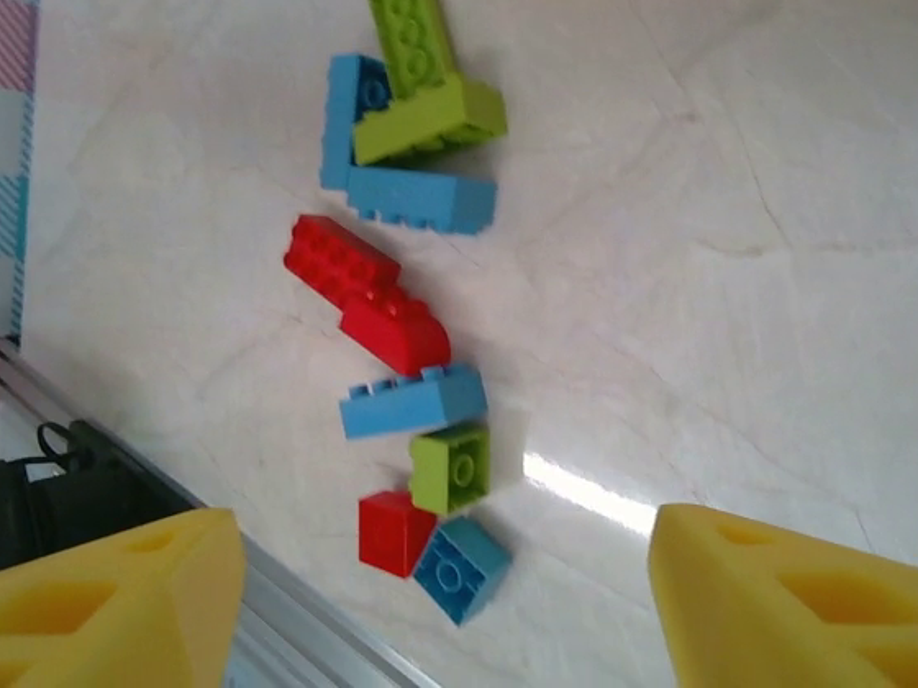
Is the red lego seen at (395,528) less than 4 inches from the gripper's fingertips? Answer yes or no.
no

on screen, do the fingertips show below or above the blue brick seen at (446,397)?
below

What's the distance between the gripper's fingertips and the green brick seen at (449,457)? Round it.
8 inches

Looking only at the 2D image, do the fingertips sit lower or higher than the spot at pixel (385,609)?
higher

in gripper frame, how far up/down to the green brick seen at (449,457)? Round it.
4 inches down

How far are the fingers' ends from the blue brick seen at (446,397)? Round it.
7 inches

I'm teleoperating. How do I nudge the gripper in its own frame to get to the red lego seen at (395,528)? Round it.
1 inch left; 6 inches down; 6 inches forward

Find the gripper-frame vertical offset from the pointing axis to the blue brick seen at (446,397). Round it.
3 inches down

